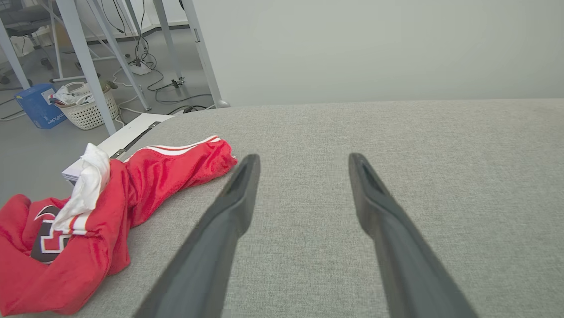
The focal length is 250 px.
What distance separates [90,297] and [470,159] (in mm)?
436

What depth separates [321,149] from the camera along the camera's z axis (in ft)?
1.105

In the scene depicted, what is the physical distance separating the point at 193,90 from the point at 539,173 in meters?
1.564

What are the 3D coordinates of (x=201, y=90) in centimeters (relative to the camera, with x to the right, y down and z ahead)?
(-49.0, -41.7, 148.1)

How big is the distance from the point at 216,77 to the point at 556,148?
0.735m

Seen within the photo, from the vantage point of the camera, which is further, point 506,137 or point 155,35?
point 155,35

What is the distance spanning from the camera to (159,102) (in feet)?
4.619

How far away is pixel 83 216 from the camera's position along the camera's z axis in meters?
0.230

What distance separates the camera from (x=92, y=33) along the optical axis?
238.9 cm

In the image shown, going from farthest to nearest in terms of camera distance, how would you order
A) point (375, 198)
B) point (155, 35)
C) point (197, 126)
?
1. point (155, 35)
2. point (197, 126)
3. point (375, 198)

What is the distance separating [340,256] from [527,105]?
0.448 meters

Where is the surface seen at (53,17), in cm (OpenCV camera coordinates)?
(-168.4, -103.9, 171.9)

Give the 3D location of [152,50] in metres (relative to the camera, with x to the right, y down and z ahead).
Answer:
(-1.212, -1.017, 2.252)

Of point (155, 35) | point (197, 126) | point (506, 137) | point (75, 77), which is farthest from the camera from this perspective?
point (155, 35)

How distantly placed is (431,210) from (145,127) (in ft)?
2.870

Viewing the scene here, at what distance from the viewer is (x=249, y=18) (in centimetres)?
58.3

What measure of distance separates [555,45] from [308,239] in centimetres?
72.8

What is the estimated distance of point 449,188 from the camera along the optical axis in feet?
0.848

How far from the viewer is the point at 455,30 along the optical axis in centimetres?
50.7

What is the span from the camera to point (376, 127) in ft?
1.190

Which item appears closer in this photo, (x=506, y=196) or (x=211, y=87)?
(x=506, y=196)

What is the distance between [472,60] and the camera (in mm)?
541

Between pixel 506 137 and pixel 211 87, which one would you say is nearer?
pixel 506 137
